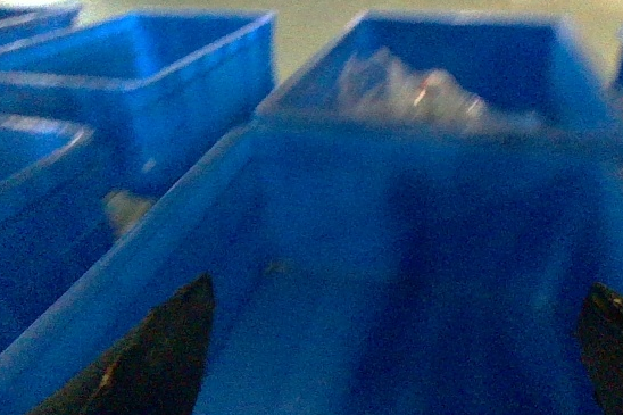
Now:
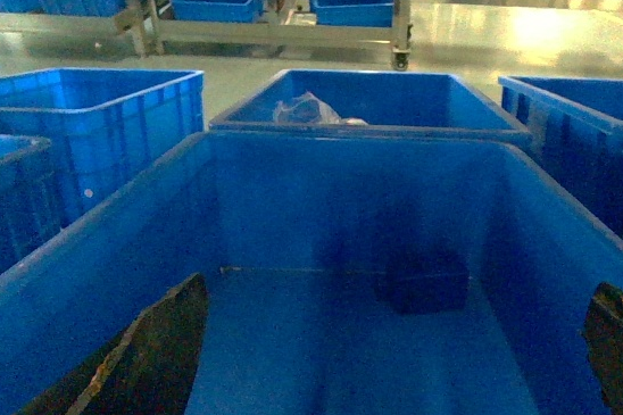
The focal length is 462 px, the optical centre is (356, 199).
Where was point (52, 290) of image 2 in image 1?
[34, 389]
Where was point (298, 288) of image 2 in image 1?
[348, 298]
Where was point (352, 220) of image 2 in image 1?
[412, 230]
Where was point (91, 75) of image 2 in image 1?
[165, 20]
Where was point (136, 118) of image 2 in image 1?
[197, 83]
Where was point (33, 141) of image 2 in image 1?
[78, 133]
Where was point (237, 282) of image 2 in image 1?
[285, 284]
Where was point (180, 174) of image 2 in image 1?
[213, 188]
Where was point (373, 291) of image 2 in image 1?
[429, 312]
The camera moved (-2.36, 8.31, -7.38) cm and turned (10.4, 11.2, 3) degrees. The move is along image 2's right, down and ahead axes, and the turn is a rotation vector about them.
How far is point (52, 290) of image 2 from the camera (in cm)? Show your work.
Same point in image 1: (34, 389)
Lens distortion: small
With the camera's turn undone = (34, 389) rotated by (-10.4, -11.2, -3) degrees = (-160, 573)
Parallax in y = 573 - 290 = 283 px
Pixels from centre = 573 - 199 = 374 px
Depth = (focal length * move down - pixels from centre * move ahead) / parallax = (462 * 8.31 - 374 * (-7.38)) / 283 = (3839.22 - (-2760.12)) / 283 = 6599.34 / 283 = 23.3 cm
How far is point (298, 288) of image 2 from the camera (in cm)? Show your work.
Same point in image 1: (348, 298)
Lens distortion: small
With the camera's turn undone = (348, 298) rotated by (-10.4, -11.2, -3) degrees = (261, 397)
Parallax in y = 397 - 288 = 109 px
Pixels from centre = 397 - 199 = 198 px
Depth = (focal length * move down - pixels from centre * move ahead) / parallax = (462 * 8.31 - 198 * (-7.38)) / 109 = (3839.22 - (-1461.24)) / 109 = 5300.46 / 109 = 48.6 cm
